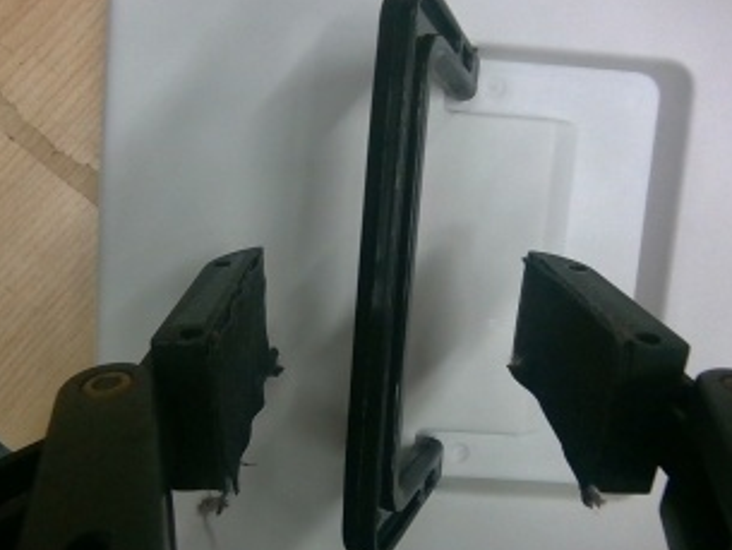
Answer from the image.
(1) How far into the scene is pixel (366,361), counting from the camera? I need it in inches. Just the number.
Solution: 3.6
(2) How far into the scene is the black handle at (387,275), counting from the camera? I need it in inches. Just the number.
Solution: 3.5
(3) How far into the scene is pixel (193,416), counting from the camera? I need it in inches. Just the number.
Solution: 2.9
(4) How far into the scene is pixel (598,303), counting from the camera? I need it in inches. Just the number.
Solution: 3.3
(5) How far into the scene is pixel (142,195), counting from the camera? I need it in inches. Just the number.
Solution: 5.2
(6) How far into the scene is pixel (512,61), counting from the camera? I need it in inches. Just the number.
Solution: 5.2
